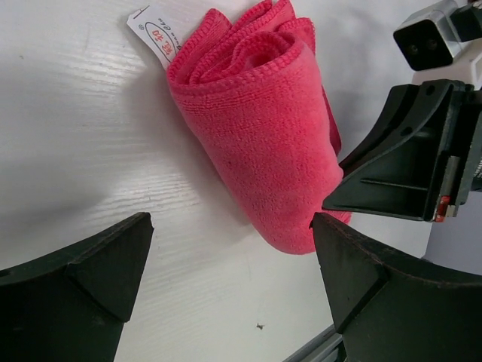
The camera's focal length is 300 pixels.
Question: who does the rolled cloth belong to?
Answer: can't tell from the photo

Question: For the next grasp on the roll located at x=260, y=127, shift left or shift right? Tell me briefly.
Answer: Right.

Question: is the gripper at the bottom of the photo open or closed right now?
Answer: it's open, with a wide gap between its two black fingers.

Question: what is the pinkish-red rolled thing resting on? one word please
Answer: table

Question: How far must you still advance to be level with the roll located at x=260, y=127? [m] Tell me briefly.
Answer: That'd be 0.034 m.

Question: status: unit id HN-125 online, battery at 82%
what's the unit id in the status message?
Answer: the unit id is HN-125.

